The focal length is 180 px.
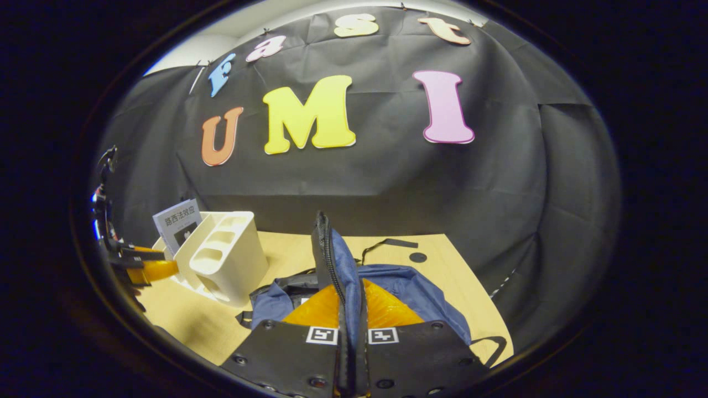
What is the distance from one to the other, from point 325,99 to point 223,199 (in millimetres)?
673

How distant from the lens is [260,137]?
1.916ft

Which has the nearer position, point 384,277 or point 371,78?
point 384,277

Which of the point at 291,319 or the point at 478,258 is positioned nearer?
the point at 291,319

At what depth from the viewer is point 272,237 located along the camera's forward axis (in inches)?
27.11

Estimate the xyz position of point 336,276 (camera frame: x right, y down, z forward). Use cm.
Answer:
(-1.0, 5.0, 12.5)

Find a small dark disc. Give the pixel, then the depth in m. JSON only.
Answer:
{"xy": [417, 257], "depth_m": 0.527}

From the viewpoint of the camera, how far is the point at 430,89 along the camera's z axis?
0.393 meters

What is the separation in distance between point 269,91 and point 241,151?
12.35 inches

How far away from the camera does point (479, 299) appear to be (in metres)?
0.315

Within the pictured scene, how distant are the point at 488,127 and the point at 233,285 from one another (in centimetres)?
85.1

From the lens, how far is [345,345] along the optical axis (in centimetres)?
6.1

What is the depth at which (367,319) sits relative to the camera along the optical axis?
8.2cm

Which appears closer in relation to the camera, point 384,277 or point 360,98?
point 384,277

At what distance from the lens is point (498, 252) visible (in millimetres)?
541

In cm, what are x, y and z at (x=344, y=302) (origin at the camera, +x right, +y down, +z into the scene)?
(-0.4, 6.3, 10.4)

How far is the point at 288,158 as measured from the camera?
595mm

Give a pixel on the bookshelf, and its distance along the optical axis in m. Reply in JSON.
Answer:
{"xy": [224, 257], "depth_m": 0.281}

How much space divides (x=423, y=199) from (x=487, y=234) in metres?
0.311
